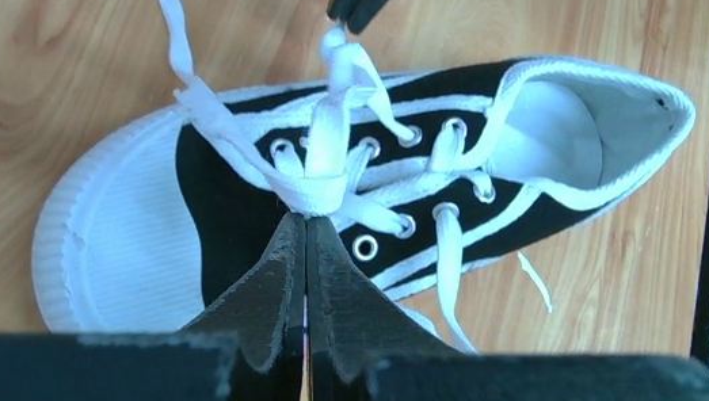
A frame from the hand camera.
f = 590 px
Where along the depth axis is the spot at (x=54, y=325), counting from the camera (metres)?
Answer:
0.177
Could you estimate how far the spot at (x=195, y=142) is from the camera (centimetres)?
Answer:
19.3
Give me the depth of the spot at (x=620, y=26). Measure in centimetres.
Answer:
35.7
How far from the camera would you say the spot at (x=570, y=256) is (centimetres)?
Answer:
31.1
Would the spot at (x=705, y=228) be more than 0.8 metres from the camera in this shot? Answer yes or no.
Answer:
no
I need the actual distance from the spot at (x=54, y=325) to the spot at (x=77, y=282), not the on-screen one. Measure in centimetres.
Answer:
1.8
